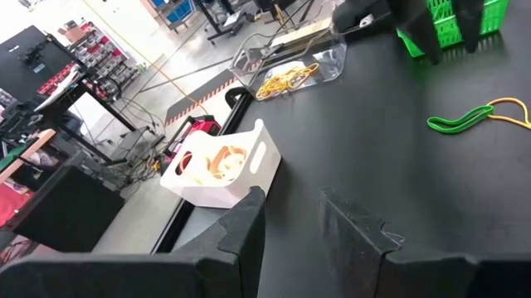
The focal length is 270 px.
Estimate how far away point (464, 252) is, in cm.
25.7
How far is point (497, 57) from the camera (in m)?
0.39
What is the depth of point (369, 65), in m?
0.54
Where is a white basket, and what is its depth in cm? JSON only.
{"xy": [216, 194], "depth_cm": 42.9}
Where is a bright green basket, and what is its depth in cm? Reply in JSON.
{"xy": [449, 34], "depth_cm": 44.3}
